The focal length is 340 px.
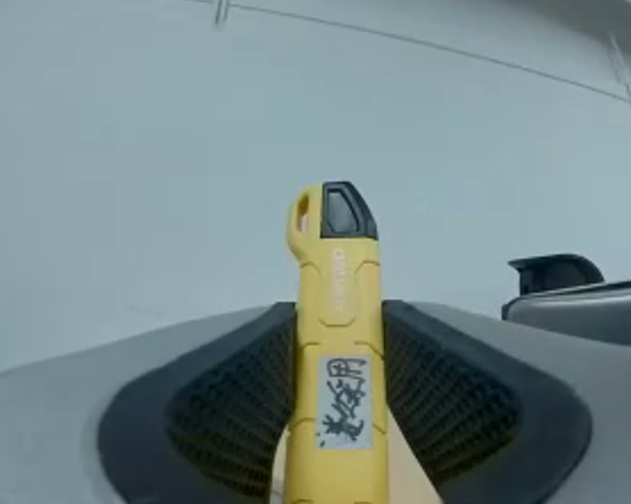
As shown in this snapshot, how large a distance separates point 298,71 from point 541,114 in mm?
1247

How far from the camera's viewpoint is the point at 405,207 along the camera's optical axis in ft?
4.01

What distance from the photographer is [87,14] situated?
99.8cm

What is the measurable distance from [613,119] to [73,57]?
281.6 cm

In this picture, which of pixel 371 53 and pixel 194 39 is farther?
pixel 371 53

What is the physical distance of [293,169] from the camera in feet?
3.77

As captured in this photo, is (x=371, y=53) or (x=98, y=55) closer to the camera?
(x=98, y=55)

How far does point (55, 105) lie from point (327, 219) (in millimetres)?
1339

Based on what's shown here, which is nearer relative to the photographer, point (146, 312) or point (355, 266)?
point (355, 266)

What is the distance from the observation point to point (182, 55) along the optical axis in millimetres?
1080

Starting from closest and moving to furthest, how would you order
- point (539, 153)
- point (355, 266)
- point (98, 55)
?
1. point (355, 266)
2. point (98, 55)
3. point (539, 153)

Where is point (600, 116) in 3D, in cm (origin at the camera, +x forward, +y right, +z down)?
(153.3, 168.2, -67.0)

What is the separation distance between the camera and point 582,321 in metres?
0.14

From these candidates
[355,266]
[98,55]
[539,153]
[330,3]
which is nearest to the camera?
[355,266]

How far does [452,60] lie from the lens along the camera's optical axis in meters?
1.33

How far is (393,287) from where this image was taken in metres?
1.19

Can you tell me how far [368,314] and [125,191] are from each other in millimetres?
1123

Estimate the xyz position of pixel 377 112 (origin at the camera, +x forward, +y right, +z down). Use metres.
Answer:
(1.230, 0.243, -0.530)

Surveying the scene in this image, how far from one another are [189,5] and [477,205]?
1431mm

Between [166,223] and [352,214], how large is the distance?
3.444 ft

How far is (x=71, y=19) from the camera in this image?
38.70 inches

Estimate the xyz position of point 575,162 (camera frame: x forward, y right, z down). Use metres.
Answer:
(1.443, 1.321, -0.371)

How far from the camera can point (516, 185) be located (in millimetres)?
1342
